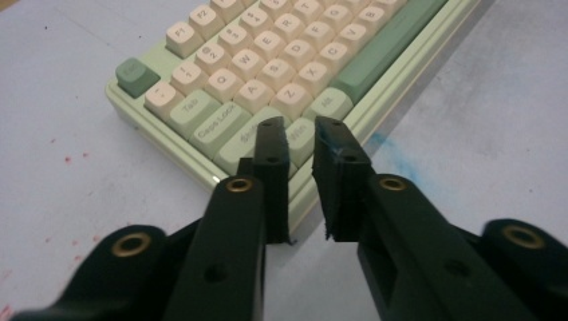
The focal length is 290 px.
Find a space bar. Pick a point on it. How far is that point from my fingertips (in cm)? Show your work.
Where the fingertips would meet: pixel (297, 148), depth ≈ 10.8 cm
Space bar: pixel (354, 82), depth ≈ 15.1 cm
Ahead = object depth − fingertip depth = 15.1 − 10.8 = 4.3 cm
Right of the fingertips ≈ 3.2 cm
Down from the fingertips ≈ -3.6 cm
Distance = √(ahead² + right² + down²) = √(4.3² + 3.2² + (-3.6)²) = 6.5 cm
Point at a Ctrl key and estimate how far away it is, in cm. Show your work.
Position in the image: (137, 76)
Edge pixels: (122, 88), (145, 66)
Size in the image = √((145 − 122)² + (88 − 66)²) = 32 px
True size ≈ 1.9 cm
Depth = focal length × true size / size in the image = 290 × 1.9 / 32 = 17.2 cm
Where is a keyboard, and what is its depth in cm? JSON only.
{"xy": [296, 60], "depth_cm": 16.4}
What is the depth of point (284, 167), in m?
0.082
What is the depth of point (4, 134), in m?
0.208
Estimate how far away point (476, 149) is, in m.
0.155
